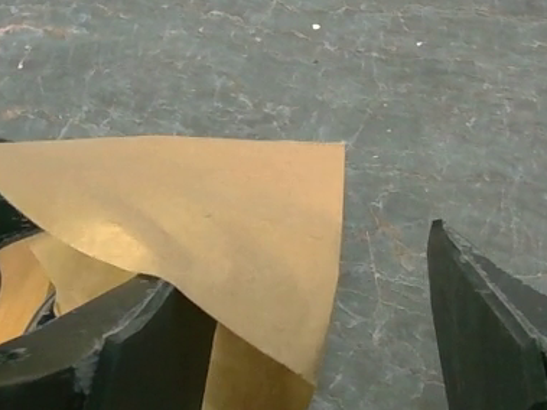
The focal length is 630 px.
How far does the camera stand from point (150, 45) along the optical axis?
1.969 feet

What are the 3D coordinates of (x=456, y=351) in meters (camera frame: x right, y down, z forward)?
(0.035, 0.028, 0.117)

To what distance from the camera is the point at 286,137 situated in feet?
1.714

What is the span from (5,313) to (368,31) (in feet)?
1.228

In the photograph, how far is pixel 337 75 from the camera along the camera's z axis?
1.783ft

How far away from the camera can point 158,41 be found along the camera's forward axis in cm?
60.1

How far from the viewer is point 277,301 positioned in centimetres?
12.9

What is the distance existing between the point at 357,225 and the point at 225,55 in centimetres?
21.4

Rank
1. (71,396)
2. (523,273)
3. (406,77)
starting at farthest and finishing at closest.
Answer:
1. (406,77)
2. (523,273)
3. (71,396)

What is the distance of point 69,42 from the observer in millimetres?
620

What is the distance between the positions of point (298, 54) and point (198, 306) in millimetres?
467

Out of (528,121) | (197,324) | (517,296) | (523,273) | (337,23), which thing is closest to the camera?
(517,296)

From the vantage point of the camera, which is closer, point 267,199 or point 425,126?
point 267,199

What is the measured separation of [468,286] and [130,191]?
0.248 ft

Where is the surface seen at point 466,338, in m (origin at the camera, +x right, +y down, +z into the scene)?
(0.035, 0.024, 0.109)

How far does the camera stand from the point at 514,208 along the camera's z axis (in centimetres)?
45.6

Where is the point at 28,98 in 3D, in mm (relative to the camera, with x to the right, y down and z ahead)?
(-226, -99, 596)

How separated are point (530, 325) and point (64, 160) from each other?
11.1 centimetres

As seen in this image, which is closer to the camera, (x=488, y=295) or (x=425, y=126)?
(x=488, y=295)

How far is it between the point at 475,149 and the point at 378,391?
20.3 centimetres

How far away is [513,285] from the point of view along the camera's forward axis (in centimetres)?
10.2

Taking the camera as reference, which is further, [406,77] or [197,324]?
[406,77]

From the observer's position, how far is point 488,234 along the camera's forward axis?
45.1 centimetres
